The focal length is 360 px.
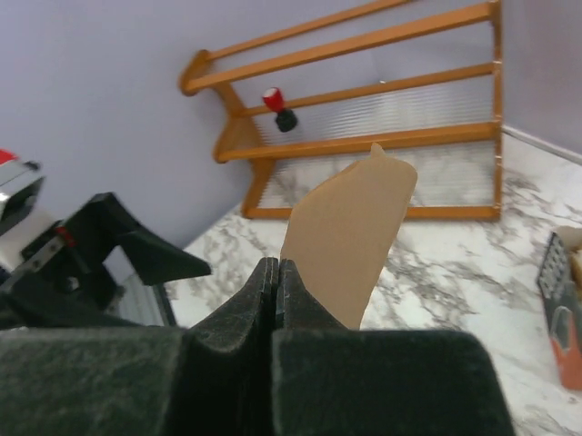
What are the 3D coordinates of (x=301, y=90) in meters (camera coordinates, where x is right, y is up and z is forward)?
(0.016, 0.278, 0.759)

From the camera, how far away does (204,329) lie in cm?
7.6

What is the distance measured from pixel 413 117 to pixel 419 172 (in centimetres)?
10.2

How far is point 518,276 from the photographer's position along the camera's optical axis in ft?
1.611

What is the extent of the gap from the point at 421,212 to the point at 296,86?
37.4 cm

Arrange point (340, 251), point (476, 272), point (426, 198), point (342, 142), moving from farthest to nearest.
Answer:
point (426, 198), point (342, 142), point (476, 272), point (340, 251)

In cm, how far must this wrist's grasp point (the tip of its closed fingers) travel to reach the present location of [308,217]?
3.6

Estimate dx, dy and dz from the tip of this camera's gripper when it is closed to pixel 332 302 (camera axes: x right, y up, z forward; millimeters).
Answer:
(24, -20, 22)

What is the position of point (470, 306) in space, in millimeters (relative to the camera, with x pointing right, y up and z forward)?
(248, -121, 496)

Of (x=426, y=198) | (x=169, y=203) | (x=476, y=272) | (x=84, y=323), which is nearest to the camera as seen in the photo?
(x=84, y=323)

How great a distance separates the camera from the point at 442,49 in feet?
2.003

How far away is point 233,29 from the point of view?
2.212ft

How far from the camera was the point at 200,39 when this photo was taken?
65.7cm

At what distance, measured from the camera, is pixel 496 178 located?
1.804ft

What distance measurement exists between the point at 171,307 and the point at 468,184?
62.4 centimetres

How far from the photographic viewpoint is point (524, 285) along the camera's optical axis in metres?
0.482

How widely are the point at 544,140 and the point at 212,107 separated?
617mm

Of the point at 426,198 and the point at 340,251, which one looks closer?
the point at 340,251

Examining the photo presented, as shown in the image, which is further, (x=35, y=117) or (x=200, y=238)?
(x=200, y=238)

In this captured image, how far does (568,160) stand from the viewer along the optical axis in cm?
55.6

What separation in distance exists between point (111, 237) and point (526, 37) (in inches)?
23.28

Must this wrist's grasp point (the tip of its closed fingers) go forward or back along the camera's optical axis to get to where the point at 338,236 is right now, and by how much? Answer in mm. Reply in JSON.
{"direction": "forward", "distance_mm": 25}

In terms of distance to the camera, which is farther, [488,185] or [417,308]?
[488,185]

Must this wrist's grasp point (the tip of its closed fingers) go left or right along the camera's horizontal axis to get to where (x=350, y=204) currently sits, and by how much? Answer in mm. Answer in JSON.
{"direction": "right", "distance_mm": 34}

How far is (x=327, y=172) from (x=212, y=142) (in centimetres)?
26.0

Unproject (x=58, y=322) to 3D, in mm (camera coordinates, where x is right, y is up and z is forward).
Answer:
(-153, -67, 230)

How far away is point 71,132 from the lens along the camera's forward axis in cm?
63.5
